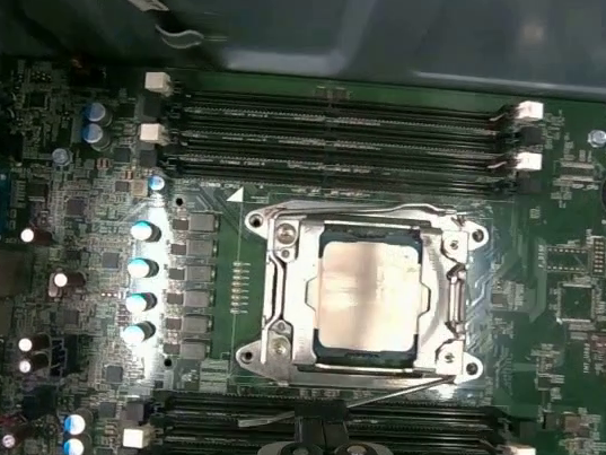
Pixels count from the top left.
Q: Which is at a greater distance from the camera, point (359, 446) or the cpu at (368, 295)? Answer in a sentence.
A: The farther one is the cpu at (368, 295).
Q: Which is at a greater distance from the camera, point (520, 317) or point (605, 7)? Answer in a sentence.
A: The farther one is point (520, 317).
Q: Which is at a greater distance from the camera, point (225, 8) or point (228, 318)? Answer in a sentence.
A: The farther one is point (228, 318).
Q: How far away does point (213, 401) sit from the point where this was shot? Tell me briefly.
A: Somewhere near 18.0 centimeters.
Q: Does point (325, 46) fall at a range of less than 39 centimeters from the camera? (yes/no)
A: yes
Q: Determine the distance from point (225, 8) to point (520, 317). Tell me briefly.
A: 17.2 centimeters
